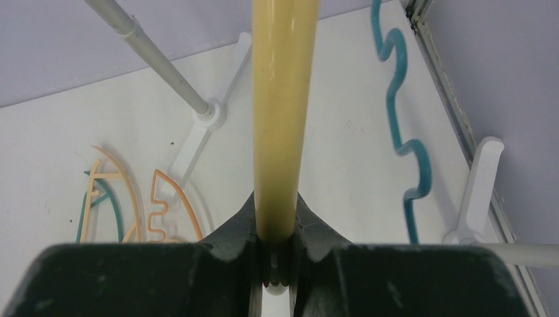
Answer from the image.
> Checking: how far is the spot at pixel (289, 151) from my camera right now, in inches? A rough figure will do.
It's about 3 in away.
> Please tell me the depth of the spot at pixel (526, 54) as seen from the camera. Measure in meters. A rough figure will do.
0.38 m, roughly.
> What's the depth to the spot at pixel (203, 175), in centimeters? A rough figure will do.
About 53 cm.
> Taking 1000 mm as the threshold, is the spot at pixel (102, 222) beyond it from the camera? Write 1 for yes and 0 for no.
0
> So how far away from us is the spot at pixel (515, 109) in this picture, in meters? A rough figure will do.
Roughly 0.42 m.
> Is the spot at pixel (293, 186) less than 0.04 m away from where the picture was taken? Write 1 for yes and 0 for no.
0
